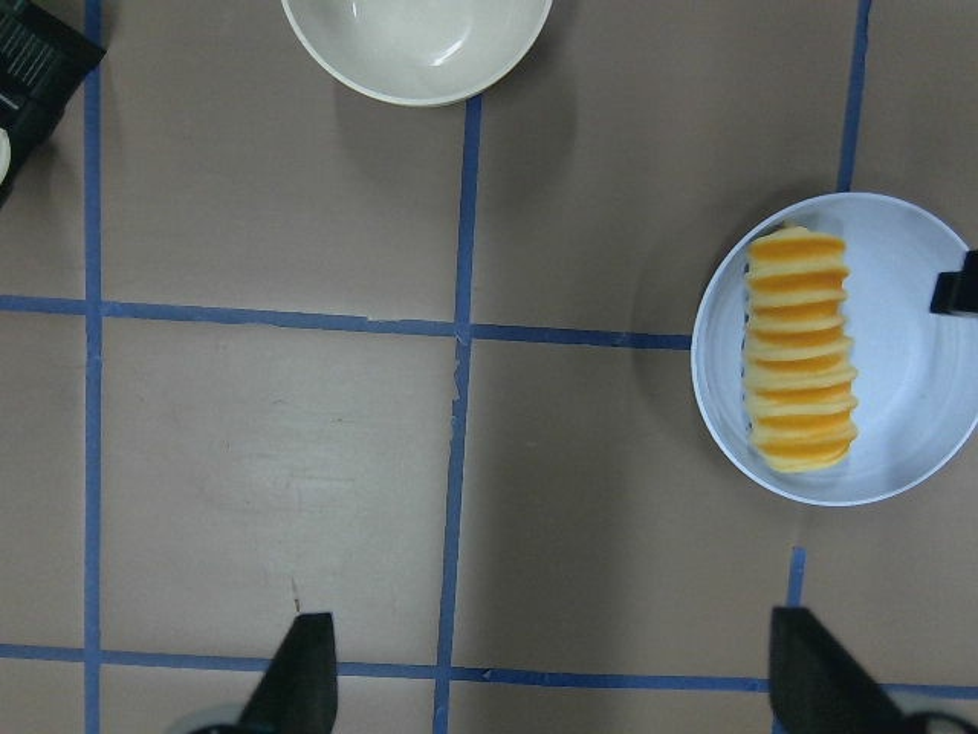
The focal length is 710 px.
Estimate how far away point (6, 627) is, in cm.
48.2
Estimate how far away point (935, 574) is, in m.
0.499
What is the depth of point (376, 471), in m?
0.477
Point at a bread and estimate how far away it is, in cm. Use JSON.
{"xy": [799, 375], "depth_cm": 43.4}
